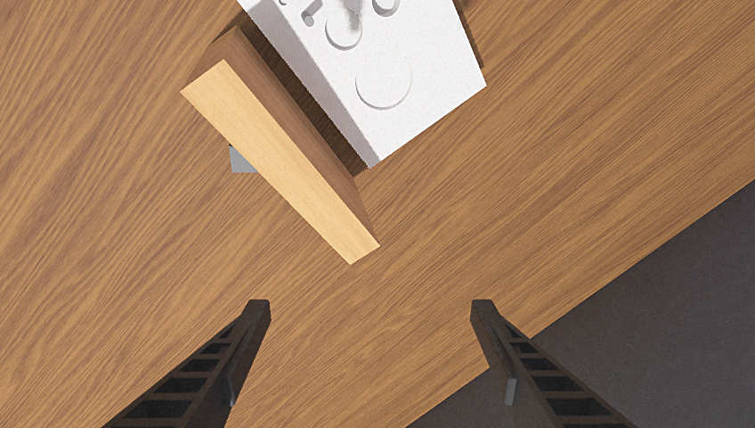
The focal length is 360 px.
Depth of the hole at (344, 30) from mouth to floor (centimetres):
0.7
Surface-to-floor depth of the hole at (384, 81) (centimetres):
0.5
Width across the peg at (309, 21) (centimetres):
0.7
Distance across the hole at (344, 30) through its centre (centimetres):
3.1
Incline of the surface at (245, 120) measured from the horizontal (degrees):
0
